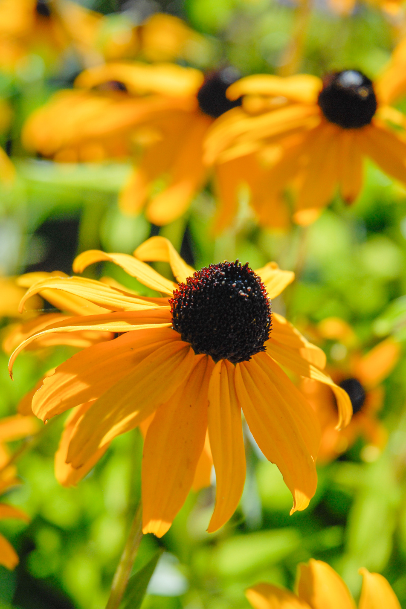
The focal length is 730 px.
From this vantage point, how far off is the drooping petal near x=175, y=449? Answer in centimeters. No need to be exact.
13 cm.
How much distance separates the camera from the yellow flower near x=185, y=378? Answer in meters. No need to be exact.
It's roughly 0.13 m from the lens.
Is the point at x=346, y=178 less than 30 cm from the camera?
yes
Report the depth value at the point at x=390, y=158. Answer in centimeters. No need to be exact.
Looks like 19 cm.
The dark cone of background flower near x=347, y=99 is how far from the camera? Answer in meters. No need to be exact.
Depth: 0.20 m.
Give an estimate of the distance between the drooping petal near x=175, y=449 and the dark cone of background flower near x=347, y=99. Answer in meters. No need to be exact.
roughly 0.12 m
